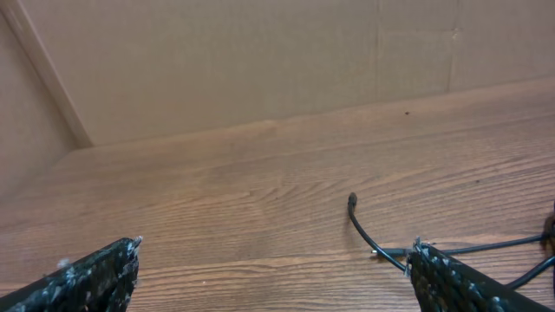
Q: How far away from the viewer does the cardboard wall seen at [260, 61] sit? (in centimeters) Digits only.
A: 56.5
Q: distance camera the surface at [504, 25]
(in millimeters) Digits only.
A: 522
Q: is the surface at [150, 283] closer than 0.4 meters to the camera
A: Yes
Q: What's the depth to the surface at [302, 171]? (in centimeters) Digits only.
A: 42.9
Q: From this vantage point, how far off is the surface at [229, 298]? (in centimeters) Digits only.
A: 26.8
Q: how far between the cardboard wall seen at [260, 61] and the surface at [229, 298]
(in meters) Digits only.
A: 0.442
